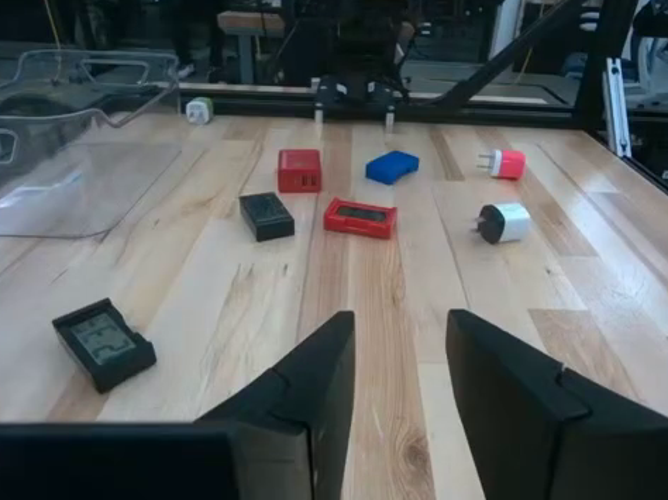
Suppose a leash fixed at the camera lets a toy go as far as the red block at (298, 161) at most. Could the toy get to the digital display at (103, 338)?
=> Yes
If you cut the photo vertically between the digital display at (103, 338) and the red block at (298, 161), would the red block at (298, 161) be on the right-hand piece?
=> Yes
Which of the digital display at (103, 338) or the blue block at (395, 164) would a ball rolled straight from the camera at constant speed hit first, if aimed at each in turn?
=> The digital display
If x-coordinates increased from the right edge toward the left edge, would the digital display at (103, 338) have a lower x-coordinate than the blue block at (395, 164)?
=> No
